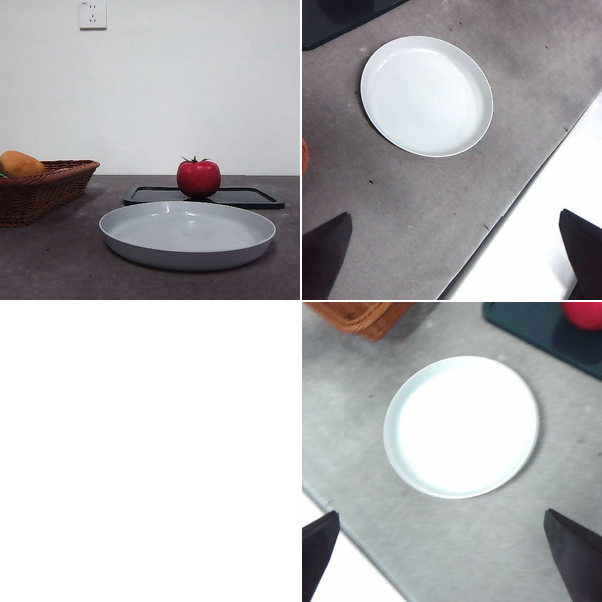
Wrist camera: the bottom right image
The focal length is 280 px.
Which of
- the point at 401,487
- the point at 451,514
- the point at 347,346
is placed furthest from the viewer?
the point at 347,346

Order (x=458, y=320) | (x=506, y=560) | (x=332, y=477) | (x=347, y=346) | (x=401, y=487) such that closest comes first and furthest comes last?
(x=506, y=560)
(x=401, y=487)
(x=332, y=477)
(x=458, y=320)
(x=347, y=346)

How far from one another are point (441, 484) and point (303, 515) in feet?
0.623

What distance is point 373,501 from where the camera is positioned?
351mm

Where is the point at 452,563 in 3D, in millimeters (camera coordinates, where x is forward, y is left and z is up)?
(309, 0, -122)

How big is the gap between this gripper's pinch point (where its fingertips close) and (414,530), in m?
0.219

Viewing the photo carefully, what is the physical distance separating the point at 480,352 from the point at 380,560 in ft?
0.970

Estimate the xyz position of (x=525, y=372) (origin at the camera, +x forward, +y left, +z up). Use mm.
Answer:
(362, -93, 101)

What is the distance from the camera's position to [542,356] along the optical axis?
1.195ft

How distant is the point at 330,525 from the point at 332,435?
12.24 inches

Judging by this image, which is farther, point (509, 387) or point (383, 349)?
point (383, 349)

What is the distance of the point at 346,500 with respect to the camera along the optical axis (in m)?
0.359

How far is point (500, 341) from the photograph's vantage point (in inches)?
15.10

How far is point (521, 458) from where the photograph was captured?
316mm

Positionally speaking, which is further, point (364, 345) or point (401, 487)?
point (364, 345)

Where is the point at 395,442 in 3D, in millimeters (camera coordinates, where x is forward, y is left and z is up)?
(360, 73, 12)

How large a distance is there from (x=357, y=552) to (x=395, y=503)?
0.240 feet

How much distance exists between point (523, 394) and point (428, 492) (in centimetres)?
16.2

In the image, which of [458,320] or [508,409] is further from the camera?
[458,320]

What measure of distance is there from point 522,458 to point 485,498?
0.061 metres

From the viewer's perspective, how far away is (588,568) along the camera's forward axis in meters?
0.093

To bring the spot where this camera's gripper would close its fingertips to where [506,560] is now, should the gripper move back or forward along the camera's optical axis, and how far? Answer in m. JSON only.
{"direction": "forward", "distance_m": 0.177}

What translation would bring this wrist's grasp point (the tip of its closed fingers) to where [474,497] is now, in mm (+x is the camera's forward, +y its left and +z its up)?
(204, -29, -23)

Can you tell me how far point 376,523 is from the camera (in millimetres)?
342

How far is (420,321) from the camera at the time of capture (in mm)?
424

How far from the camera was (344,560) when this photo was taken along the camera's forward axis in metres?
0.335

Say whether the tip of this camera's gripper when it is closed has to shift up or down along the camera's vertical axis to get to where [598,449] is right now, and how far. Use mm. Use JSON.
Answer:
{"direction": "up", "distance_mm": 32}
